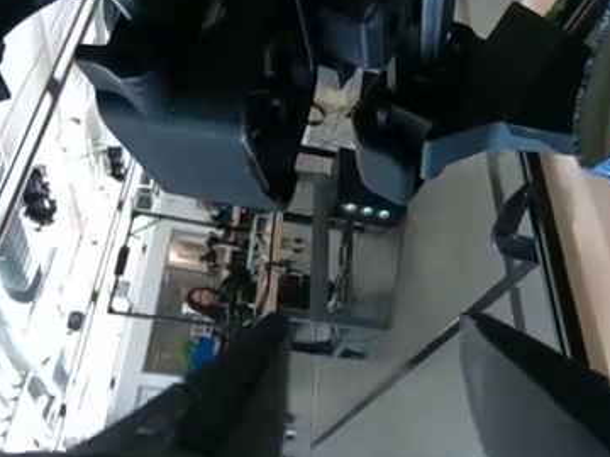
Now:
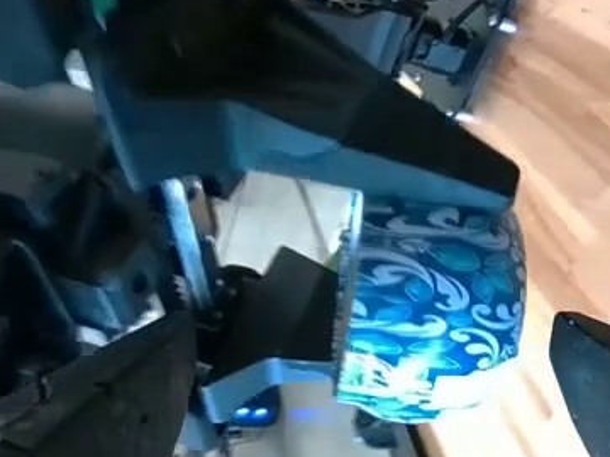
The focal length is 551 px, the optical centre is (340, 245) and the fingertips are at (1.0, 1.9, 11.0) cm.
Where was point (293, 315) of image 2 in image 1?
[524, 80]
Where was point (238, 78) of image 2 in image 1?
out of view
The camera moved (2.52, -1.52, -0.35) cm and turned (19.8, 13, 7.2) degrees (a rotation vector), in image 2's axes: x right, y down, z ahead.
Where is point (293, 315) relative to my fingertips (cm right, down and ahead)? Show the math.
Match in image 1: (524, 80)
Lens distortion: small
Without the rotation = (524, 80) rotated by (-19.8, -13, -7.2) degrees = (378, 266)
Disparity in x = 378 - 293 = 85 px
Pixels from centre = 378 - 340 = 38 px
Depth = (focal length × move right - pixels from centre × move ahead) / disparity = (551 × 2.52 - 38 × (-0.35)) / 85 = (1388.52 - (-13.3)) / 85 = 1401.82 / 85 = 16.5 cm
Right of the camera = (x - centre x) × depth / focal length = (293 - 340) × 16.5 / 551 = -1.4 cm
Down from the camera = (y - centre y) × depth / focal length = (315 - 245) × 16.5 / 551 = 2.1 cm
Offset = (right, down, depth) - fingertips = (-1.4, 2.1, 16.5) - (1.0, 1.9, 11.0) = (-2.4, 0.2, 5.5) cm
Between the fingers? no
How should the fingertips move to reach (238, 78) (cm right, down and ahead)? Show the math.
Match in image 1: out of view, so can't triangulate
Depth by eye ≈ 11.8 cm
Right of the camera = (x - centre x) × depth / focal length = (238 - 340) × 11.8 / 551 = -2.2 cm
Down from the camera = (y - centre y) × depth / focal length = (78 - 245) × 11.8 / 551 = -3.6 cm
Offset = (right, down, depth) - fingertips = (-2.2, -3.6, 11.8) - (1.0, 1.9, 11.0) = (-3.2, -5.5, 0.8) cm
Between the fingers? no
